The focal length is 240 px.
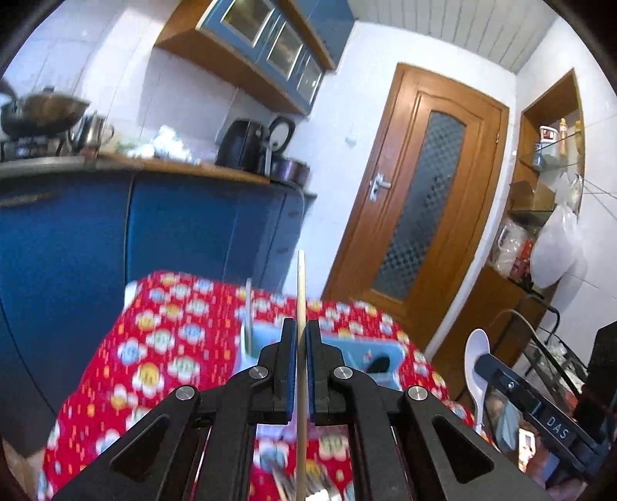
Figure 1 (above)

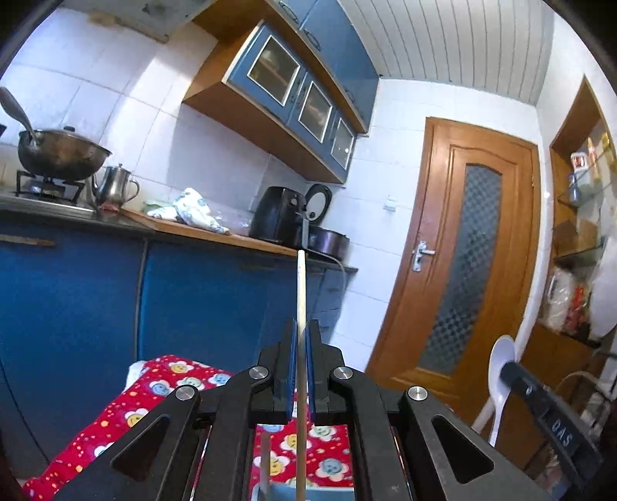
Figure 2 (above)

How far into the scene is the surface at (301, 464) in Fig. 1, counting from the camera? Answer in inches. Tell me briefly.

Maybe 3 inches.

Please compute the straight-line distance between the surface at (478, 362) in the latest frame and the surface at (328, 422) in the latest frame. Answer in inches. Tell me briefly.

They're about 59 inches apart.

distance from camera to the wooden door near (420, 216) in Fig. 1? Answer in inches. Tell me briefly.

Depth: 52 inches.

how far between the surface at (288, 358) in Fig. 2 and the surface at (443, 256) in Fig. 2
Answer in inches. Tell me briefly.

Roughly 54 inches.

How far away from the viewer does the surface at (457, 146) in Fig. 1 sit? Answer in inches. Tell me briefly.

Its depth is about 45 inches.

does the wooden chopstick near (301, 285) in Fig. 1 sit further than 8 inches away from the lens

No

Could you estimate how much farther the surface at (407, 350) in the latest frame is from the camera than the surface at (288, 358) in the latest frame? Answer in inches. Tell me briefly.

The surface at (407, 350) in the latest frame sits 46 inches further back.

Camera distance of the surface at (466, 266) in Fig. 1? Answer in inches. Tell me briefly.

50 inches or so.

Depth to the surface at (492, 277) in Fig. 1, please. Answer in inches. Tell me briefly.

That's 39 inches.

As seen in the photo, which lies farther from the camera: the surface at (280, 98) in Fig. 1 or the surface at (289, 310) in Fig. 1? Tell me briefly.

The surface at (280, 98) in Fig. 1.

